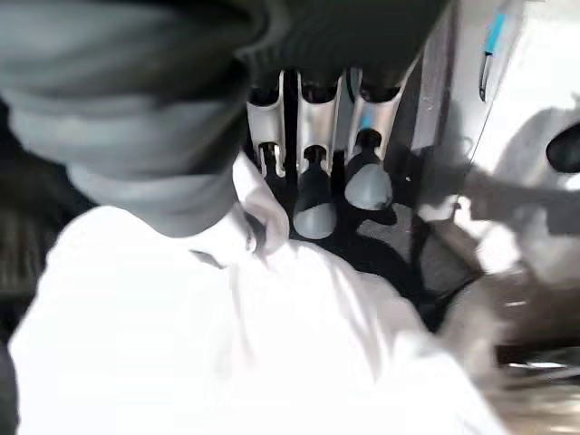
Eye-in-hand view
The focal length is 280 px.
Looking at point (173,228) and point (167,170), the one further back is point (173,228).
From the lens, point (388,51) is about 7 cm away.
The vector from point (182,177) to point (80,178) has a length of 2 cm.
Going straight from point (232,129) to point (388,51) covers 4 cm.
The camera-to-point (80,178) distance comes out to 7 cm.
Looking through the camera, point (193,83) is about 5 cm away.
